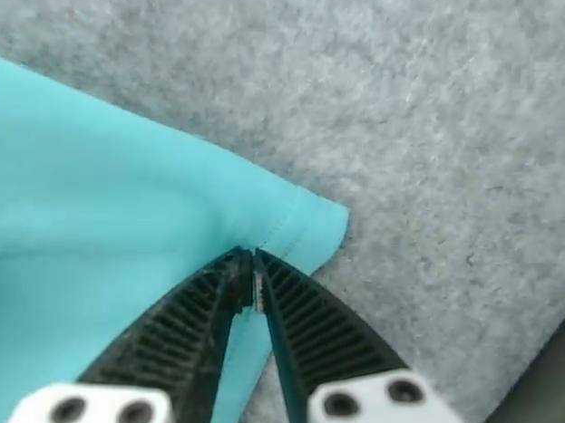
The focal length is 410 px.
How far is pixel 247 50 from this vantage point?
4.54 inches

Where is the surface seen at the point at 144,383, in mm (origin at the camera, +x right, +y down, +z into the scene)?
(-27, 33, 80)

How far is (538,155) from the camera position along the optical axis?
0.415ft

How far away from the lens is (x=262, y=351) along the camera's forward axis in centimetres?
13.2

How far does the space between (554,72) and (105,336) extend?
15.7cm

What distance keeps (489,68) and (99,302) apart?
0.134 meters

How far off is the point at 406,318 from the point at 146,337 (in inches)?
3.33

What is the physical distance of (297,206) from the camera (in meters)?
0.121

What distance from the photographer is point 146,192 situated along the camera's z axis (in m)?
0.117

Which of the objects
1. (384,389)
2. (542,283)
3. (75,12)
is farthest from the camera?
(542,283)

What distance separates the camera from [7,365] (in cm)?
12.8

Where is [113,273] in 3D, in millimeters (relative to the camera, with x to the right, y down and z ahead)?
(-50, 18, 123)

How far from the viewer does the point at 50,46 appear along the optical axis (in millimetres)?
112

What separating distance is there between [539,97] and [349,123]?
0.185 feet

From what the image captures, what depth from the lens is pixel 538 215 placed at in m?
0.131

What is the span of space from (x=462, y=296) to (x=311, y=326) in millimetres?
65

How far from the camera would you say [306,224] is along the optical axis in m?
0.122

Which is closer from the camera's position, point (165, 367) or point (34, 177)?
point (165, 367)

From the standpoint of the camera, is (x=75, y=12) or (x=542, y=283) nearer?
(x=75, y=12)

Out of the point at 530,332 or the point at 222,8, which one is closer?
the point at 222,8

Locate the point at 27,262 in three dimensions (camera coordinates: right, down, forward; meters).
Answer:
(-0.074, 0.015, 0.120)

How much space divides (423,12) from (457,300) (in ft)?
0.292

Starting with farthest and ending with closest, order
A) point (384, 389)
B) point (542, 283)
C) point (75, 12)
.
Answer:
point (542, 283) → point (75, 12) → point (384, 389)
